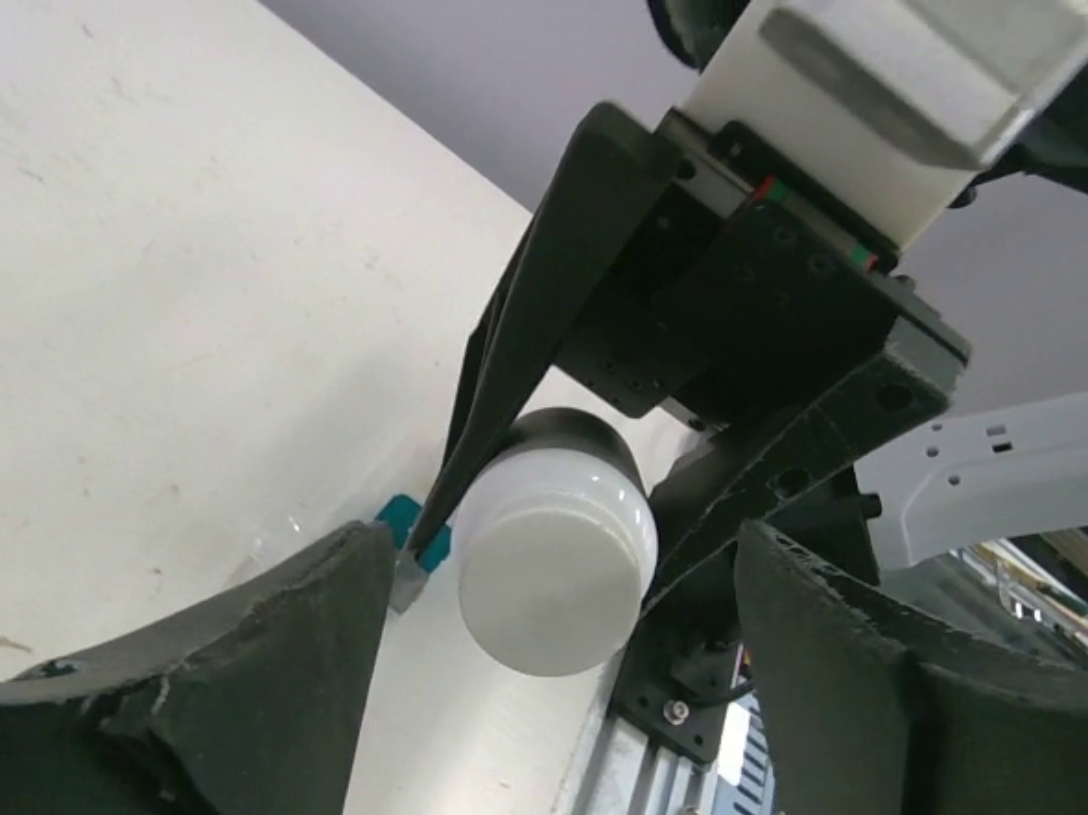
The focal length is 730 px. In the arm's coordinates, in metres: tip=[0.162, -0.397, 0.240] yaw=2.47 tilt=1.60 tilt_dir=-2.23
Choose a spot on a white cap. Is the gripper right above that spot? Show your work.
White cap: pixel (552, 526)
Where the gripper would land: (560, 537)
Gap right in the picture ≈ -0.003 m
Gap up in the picture ≈ 0.000 m
Picture right, in the arm's axes = (cos(yaw), sin(yaw)) = (cos(2.47), sin(2.47)) = (-0.783, 0.622)
Picture up, in the arm's axes = (-sin(yaw), cos(yaw)) = (-0.622, -0.783)
Move = gap right · picture right + gap up · picture up = -0.003 · (-0.783, 0.622) + 0.000 · (-0.622, -0.783) = (0.002, -0.002) m
Target = tip + move = (0.162, -0.397) + (0.002, -0.002) = (0.164, -0.399) m
Length of the move = √(0.002² + (-0.002)²) = 0.003 m
Lined up (within 0.02 m)? 0.003 < 0.02, so yes
